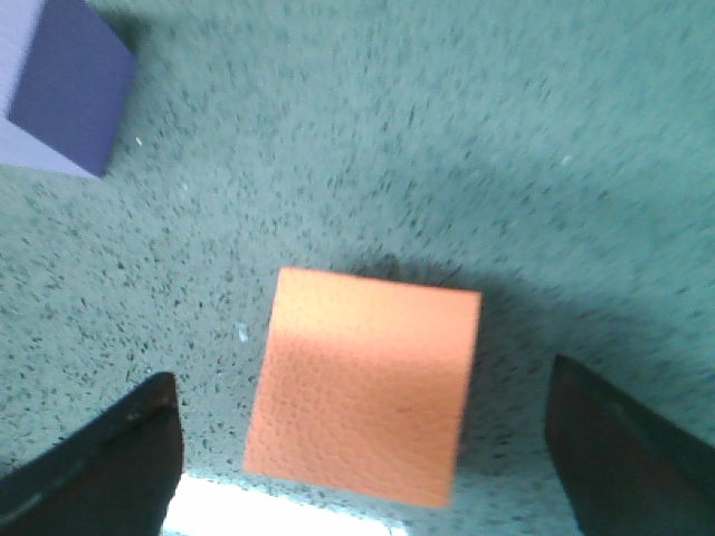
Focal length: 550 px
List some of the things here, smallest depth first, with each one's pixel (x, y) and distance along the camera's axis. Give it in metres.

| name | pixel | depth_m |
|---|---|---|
| orange cube | [363, 385] | 0.155 |
| purple cube | [66, 77] | 0.209 |

